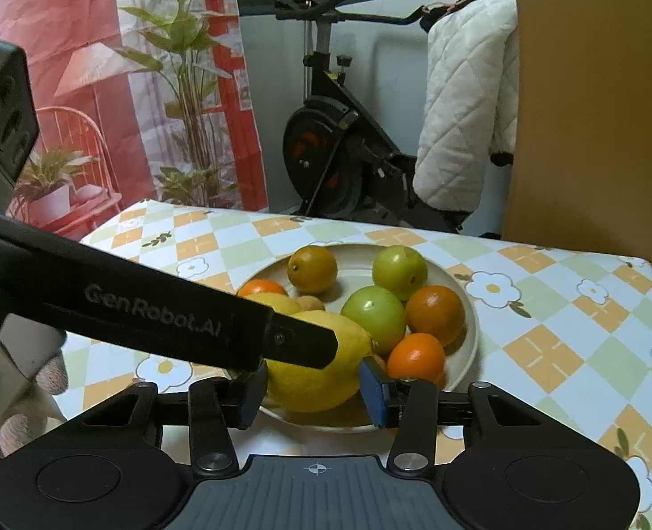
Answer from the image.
the surface at (127,92) to the surface at (268,13) straight line: 31.8 inches
farther one between the surface at (298,416) and the surface at (268,13): The surface at (268,13)
the surface at (253,166) or the surface at (443,346) farther away: The surface at (253,166)
